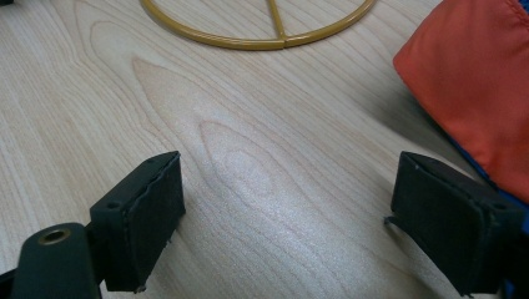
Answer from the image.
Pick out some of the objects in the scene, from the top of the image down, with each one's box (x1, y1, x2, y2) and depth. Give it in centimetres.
gold metal ring: [141, 0, 376, 50]; 14.1 cm
orange and blue fabric: [394, 0, 529, 212]; 9.2 cm

